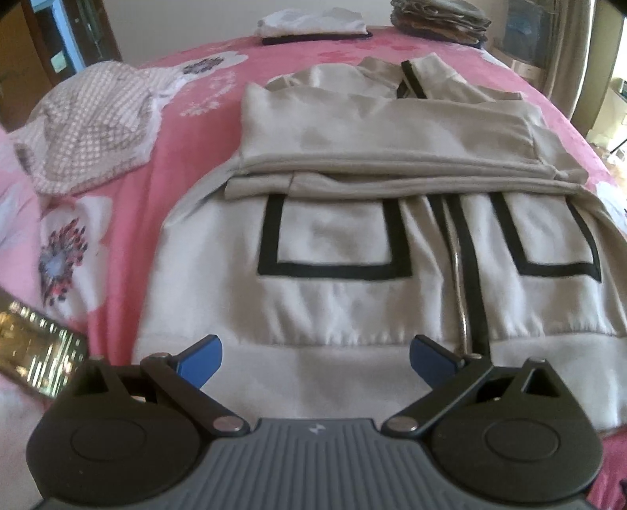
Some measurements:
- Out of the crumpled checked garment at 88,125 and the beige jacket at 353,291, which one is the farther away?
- The crumpled checked garment
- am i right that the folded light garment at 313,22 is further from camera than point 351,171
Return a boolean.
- True
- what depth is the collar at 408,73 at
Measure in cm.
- ~37.8 centimeters
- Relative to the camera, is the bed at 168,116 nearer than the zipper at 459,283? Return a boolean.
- False
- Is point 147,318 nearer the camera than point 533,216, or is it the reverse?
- Point 147,318
